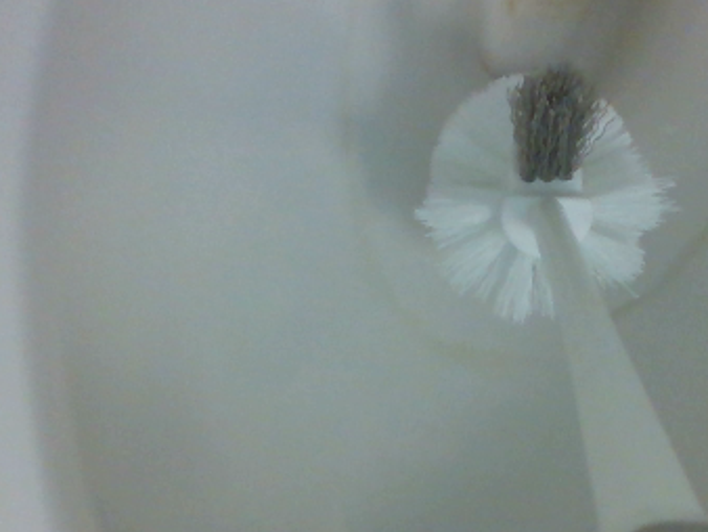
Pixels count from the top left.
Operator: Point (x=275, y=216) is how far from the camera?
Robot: Close to 0.439 m.
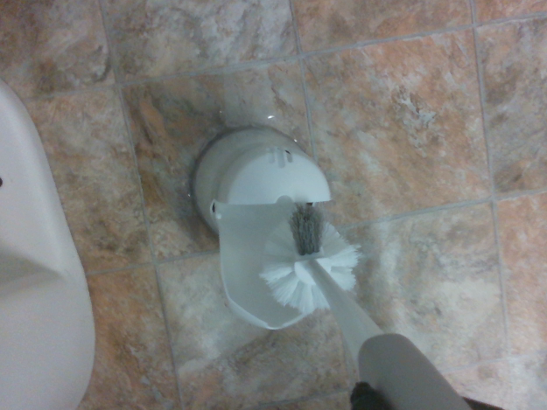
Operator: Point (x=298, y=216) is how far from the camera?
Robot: Close to 0.413 m.
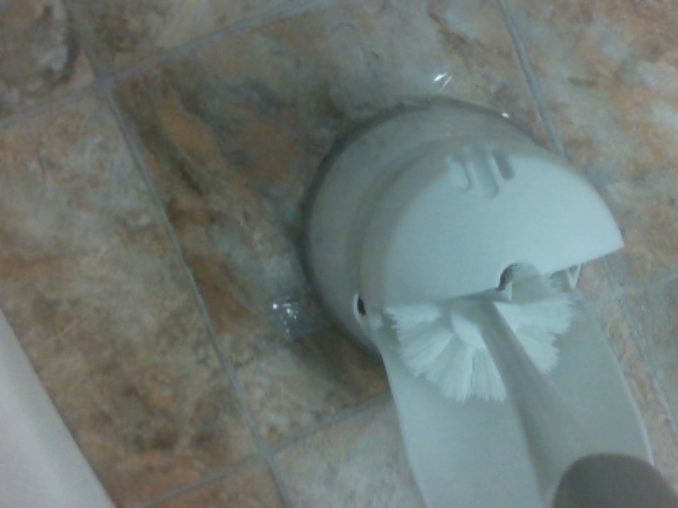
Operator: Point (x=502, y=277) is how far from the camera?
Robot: Close to 0.316 m.
